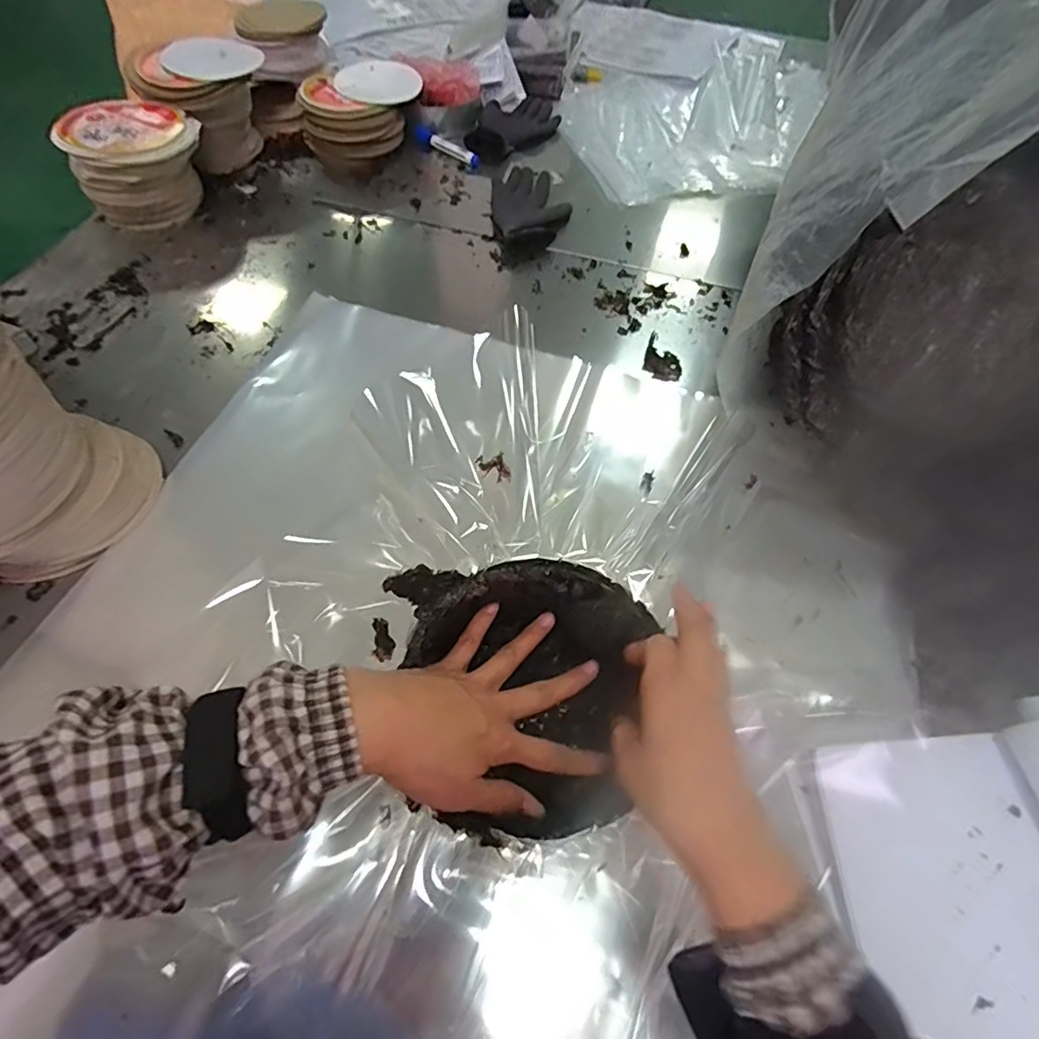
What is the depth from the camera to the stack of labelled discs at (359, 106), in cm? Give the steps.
Opposite edges: (297, 90), (421, 90)
Real size parallel to the image plane: about 20.1 cm
Size in the image = 421 - 297 = 124 px
Focal length: about 560 px
Depth = focal length * real size / size in the image = 560 * 20.1 / 124 = 90.8 cm
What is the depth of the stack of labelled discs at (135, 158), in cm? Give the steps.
Opposite edges: (49, 139), (199, 139)
Real size parallel to the image plane: about 20.6 cm
Size in the image = 199 - 49 = 150 px
Depth = focal length * real size / size in the image = 560 * 20.6 / 150 = 76.9 cm
